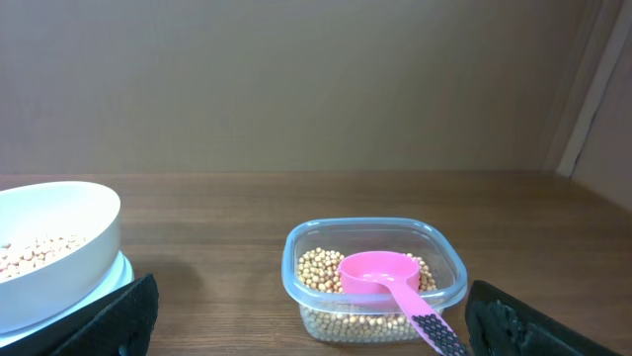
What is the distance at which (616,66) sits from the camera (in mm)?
553

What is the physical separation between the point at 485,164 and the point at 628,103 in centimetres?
23.5

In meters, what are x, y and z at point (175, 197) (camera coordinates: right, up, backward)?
(-0.230, -0.033, -0.535)

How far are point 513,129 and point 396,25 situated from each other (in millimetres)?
314

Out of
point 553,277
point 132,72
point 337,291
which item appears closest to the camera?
point 337,291

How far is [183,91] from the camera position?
0.561 metres

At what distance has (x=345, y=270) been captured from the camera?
311mm

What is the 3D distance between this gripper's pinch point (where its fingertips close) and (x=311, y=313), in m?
0.195

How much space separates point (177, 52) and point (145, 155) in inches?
8.07

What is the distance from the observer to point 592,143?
592mm

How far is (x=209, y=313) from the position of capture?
31.9cm

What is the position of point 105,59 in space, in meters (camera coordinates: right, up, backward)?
(-0.348, 0.197, -0.532)

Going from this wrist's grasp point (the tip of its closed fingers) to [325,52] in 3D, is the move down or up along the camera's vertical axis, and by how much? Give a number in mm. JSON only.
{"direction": "up", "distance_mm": 248}

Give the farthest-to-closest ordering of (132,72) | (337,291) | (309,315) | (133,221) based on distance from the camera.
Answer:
1. (132,72)
2. (133,221)
3. (337,291)
4. (309,315)

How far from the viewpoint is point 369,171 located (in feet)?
2.098

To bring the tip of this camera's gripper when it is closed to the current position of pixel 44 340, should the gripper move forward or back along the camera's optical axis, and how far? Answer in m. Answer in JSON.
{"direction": "back", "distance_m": 0.036}

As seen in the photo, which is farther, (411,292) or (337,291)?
(337,291)

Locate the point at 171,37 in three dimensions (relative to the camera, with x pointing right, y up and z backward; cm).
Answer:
(-23.3, 23.0, -52.3)

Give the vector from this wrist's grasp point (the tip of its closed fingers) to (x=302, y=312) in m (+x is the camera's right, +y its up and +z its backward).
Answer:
(-0.009, -0.086, -0.189)

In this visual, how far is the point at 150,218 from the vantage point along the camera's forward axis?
0.476m

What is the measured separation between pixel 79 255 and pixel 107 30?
42.5 centimetres

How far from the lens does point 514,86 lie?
1.937 feet

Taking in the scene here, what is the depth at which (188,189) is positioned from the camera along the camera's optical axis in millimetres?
561

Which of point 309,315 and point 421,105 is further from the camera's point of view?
point 421,105

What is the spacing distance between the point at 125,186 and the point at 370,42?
1.637 feet

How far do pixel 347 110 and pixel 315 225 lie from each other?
0.315 meters

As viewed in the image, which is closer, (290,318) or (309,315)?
(309,315)
